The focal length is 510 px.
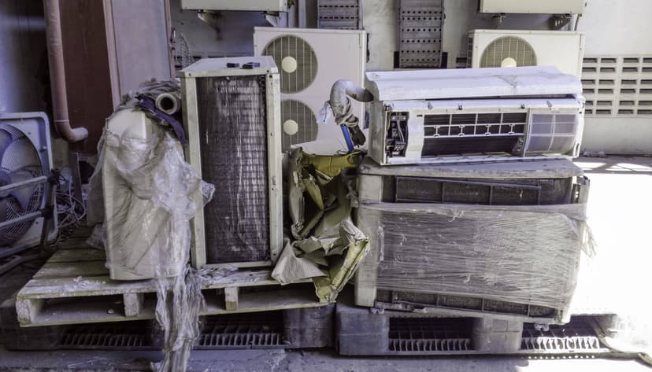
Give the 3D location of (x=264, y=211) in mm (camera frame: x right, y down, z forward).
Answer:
(-279, 117, 2281)

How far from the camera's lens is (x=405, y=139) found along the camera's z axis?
7.22 feet

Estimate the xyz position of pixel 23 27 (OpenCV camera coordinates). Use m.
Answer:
(-2.47, -1.29, 4.14)

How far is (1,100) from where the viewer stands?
13.0 ft

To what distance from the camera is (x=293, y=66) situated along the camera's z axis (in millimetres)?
4434

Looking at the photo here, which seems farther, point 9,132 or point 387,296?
point 9,132

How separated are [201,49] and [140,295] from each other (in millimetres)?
4314

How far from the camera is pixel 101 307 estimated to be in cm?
227

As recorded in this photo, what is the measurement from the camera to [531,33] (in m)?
5.03

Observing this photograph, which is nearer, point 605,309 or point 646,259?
point 605,309

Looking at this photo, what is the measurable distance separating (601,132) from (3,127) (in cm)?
639

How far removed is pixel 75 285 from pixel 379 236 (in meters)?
1.33

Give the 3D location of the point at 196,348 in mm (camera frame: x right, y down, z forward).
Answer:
(-600, 755, 2344)

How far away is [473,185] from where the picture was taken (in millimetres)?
2203

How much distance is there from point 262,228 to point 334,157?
57 cm

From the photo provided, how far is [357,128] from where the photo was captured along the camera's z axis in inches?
104

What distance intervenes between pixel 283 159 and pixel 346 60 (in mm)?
1999

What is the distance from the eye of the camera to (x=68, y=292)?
2135 millimetres

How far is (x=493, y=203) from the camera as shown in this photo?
2.21 metres

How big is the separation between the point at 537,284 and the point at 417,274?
20.8 inches

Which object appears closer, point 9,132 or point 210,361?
point 210,361
